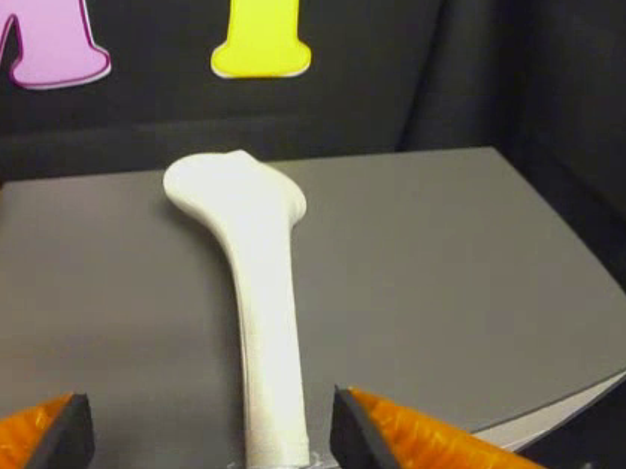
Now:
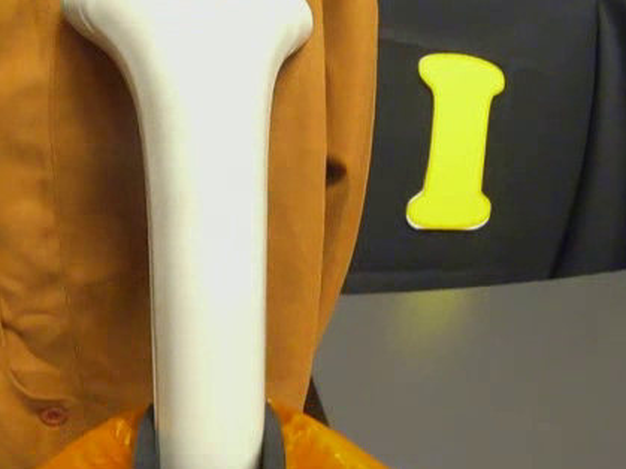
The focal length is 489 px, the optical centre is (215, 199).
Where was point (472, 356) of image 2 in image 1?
[91, 254]
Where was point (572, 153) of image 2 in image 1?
[423, 5]
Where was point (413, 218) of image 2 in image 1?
[218, 68]
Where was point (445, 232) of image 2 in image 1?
[260, 79]
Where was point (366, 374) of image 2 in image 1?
out of view
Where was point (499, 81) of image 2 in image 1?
out of view
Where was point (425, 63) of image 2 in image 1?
out of view
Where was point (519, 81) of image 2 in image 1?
out of view
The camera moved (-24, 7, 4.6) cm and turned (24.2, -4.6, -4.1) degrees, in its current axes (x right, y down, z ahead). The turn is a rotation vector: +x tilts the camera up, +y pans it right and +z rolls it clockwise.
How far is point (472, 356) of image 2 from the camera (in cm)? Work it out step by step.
In image 1: (91, 254)
Lens distortion: too large to triangulate
Depth by eye ≈ 26.9 cm
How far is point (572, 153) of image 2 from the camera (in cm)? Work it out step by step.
In image 1: (423, 5)
Lens distortion: too large to triangulate
Depth by eye ≈ 74.4 cm
